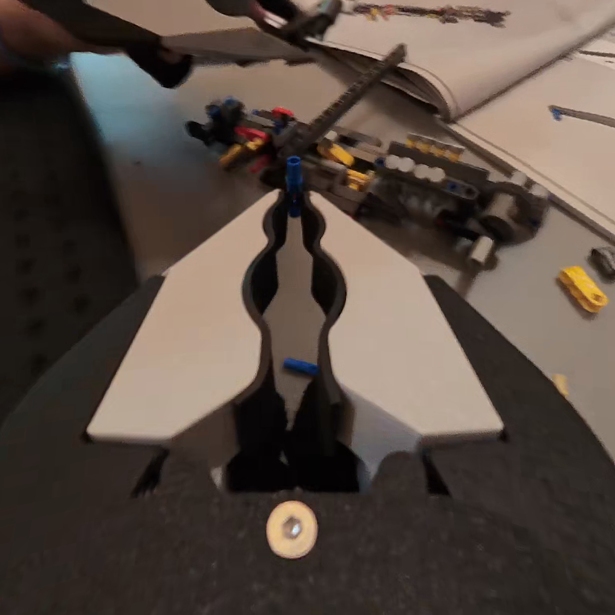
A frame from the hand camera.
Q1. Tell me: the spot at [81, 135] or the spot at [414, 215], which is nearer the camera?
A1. the spot at [414, 215]

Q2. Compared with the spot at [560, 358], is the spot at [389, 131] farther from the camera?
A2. yes

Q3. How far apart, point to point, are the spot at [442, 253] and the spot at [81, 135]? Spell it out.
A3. twenty-six centimetres

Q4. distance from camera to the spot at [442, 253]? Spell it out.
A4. twenty-three centimetres

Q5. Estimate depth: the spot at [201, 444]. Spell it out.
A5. seven centimetres

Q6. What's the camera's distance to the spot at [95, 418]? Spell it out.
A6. seven centimetres

